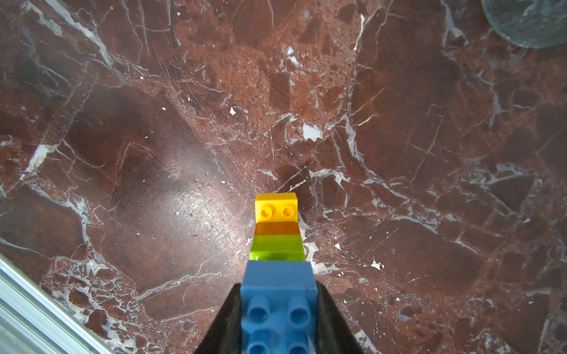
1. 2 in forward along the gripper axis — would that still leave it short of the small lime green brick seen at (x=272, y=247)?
no
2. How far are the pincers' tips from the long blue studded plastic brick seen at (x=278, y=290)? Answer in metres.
0.015 m
